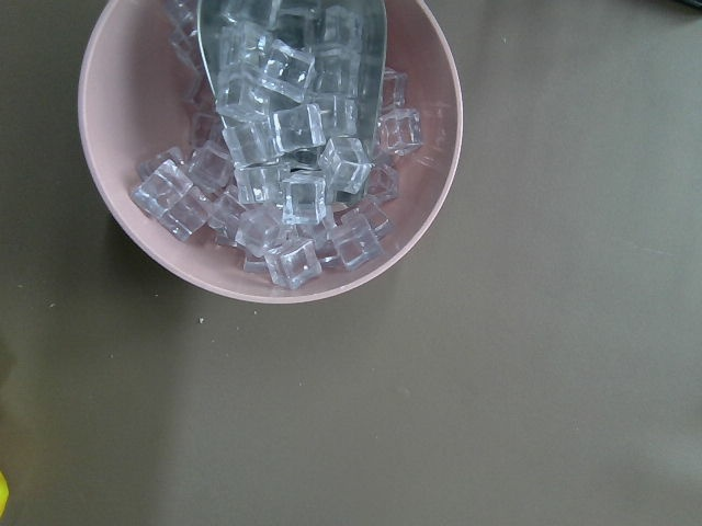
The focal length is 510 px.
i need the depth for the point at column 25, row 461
34.2 cm
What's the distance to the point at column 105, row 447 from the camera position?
34.9 cm
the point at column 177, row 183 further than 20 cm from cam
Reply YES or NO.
YES
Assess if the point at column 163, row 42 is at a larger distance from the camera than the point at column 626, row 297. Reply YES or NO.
NO
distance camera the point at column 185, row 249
29.4 cm
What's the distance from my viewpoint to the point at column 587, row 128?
39.5 cm
